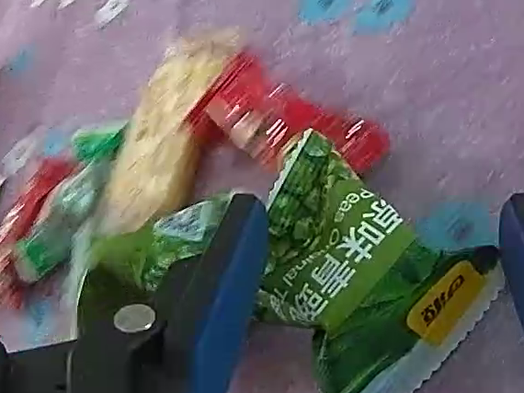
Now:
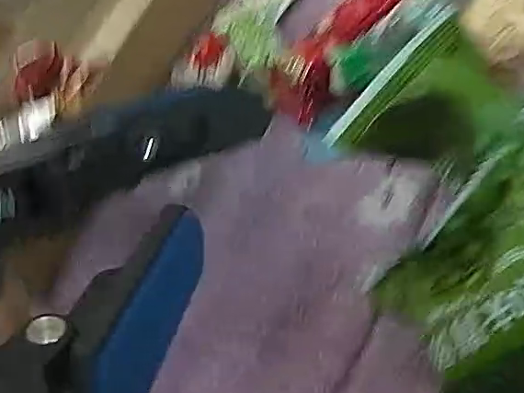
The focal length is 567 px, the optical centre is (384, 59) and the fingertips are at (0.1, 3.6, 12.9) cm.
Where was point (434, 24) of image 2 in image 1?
[86, 202]
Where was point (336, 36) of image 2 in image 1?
[18, 228]
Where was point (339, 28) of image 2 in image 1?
[20, 219]
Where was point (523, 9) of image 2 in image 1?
[149, 173]
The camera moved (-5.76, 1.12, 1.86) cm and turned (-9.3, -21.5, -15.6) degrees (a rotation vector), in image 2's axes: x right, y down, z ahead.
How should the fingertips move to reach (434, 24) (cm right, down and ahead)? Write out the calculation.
Same point in image 1: (86, 202)
Lens distortion: too large to triangulate
Estimated depth ≈ 17.1 cm
Right of the camera = (x - centre x) * depth / focal length = (434 - 384) * 17.1 / 567 = 1.5 cm
Down from the camera = (y - centre y) * depth / focal length = (24 - 59) * 17.1 / 567 = -1.1 cm
Offset = (right, down, depth) - fingertips = (1.5, -1.1, 17.1) - (0.1, 3.6, 12.9) = (1.4, -4.7, 4.2) cm
Between the fingers? no
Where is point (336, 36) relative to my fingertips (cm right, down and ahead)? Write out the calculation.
Same point in image 1: (18, 228)
Lens distortion: too large to triangulate
Estimated depth ≈ 21.0 cm
Right of the camera = (x - centre x) * depth / focal length = (336 - 384) * 21.0 / 567 = -1.8 cm
Down from the camera = (y - centre y) * depth / focal length = (36 - 59) * 21.0 / 567 = -0.9 cm
Offset = (right, down, depth) - fingertips = (-1.8, -0.9, 21.0) - (0.1, 3.6, 12.9) = (-1.9, -4.5, 8.1) cm
Between the fingers? no
